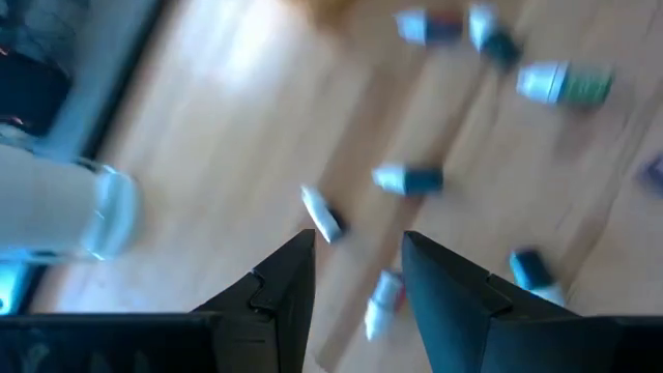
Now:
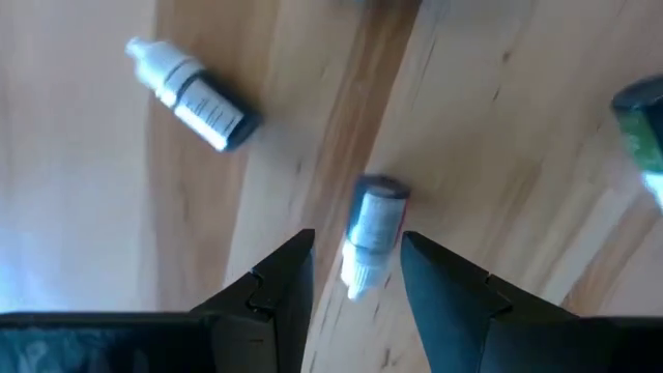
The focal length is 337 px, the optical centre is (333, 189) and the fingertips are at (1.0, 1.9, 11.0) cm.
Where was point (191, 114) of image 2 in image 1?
[319, 223]
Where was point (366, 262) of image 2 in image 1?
[379, 313]
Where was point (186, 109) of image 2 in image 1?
[318, 221]
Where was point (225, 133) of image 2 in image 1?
[330, 235]
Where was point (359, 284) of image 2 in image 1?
[374, 326]
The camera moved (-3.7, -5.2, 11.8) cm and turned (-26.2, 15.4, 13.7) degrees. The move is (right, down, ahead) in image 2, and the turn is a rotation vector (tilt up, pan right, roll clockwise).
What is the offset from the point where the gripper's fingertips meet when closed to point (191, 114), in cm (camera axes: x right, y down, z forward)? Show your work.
Match in image 1: (319, 223)
Lens distortion: small, but there's too little parallax to triangulate reliably
Depth by eye: about 11.0 cm
Right of the camera = (x - centre x) * depth / focal length = (191 - 333) * 11.0 / 337 = -4.6 cm
Down from the camera = (y - centre y) * depth / focal length = (114 - 189) * 11.0 / 337 = -2.4 cm
Offset = (right, down, depth) - fingertips = (-4.6, -2.4, 11.0) - (1.0, 1.9, 11.0) = (-5.6, -4.3, 0.0) cm
Would closing now pinch that exact spot? no
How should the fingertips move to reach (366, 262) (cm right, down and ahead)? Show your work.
Match in image 1: (379, 313)
Lens distortion: small
Corrected for the turn = (379, 313) rotated by (26.2, -15.4, -13.7) degrees = (296, 151)
Disparity in y = 151 - 262 = -111 px
Pixels from centre = 151 - 189 = -38 px
Depth = (focal length * move down - pixels from centre * move ahead) / disparity = (337 * (-5.2) - (-38) * 11.8) / (-111) = (-1752.4 - (-448.4)) / (-111) = -1304 / (-111) = 11.7 cm
Right of the camera = (x - centre x) * depth / focal length = (366 - 333) * 11.7 / 337 = 1.1 cm
Down from the camera = (y - centre y) * depth / focal length = (262 - 189) * 11.7 / 337 = 2.5 cm
Offset = (right, down, depth) - fingertips = (1.1, 2.5, 11.7) - (1.0, 1.9, 11.0) = (0.1, 0.6, 0.7) cm
Would closing now pinch that exact spot? yes
